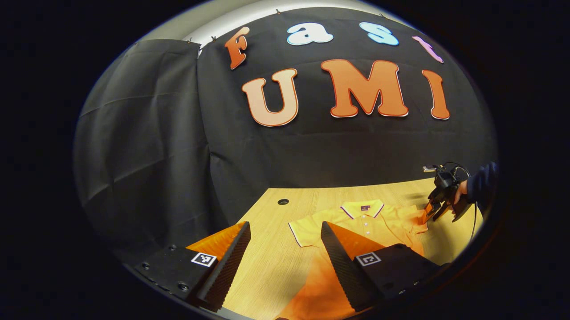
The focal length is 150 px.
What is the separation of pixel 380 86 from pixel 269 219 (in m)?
0.834

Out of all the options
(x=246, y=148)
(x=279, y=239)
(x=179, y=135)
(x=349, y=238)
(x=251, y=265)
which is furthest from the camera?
(x=246, y=148)

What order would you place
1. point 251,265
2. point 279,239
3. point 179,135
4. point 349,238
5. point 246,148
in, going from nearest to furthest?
1. point 349,238
2. point 251,265
3. point 279,239
4. point 179,135
5. point 246,148

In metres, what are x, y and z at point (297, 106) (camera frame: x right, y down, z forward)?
(0.062, -0.306, 0.623)

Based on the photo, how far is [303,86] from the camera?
0.572 metres

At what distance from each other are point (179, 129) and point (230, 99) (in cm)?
33.9

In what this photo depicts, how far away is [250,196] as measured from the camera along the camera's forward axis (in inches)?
33.35

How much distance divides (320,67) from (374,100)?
29.8 centimetres

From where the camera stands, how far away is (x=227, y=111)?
0.717 m

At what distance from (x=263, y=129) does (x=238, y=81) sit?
37.0cm

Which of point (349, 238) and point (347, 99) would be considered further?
point (347, 99)

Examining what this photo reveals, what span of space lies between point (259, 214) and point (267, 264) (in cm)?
31.1

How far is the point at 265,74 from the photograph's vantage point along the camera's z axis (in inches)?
23.51

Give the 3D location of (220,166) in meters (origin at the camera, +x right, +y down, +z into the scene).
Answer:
(-0.368, 0.024, 0.761)

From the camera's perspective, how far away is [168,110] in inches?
20.29

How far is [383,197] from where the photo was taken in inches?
21.55

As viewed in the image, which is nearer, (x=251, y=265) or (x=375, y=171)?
(x=251, y=265)

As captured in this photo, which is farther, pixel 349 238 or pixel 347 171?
pixel 347 171

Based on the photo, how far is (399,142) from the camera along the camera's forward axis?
0.523 meters

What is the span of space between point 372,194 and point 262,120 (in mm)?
711

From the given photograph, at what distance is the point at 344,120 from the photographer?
59.0 centimetres

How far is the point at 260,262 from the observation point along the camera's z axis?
1.067ft

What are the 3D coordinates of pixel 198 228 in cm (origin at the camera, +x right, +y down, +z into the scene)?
(-47.0, 40.8, 59.3)
